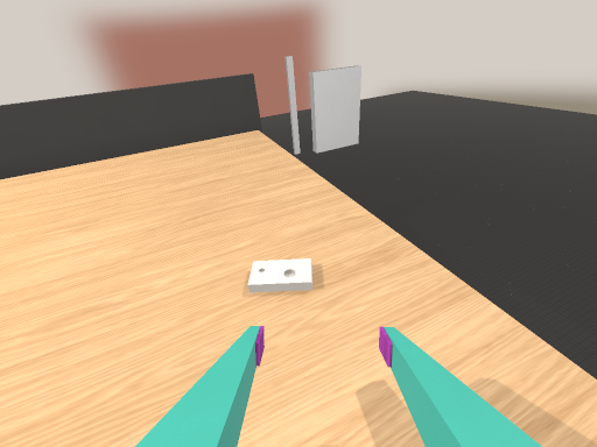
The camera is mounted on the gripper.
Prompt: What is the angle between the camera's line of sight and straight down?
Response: ~56 deg

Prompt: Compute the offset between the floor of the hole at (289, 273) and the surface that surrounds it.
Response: ~0.5 cm

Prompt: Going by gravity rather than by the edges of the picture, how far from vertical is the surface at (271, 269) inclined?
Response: ~90 deg

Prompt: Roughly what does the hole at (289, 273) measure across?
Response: ~1.2 cm

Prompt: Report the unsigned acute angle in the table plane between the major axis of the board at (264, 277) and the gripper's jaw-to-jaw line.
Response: ~0 deg

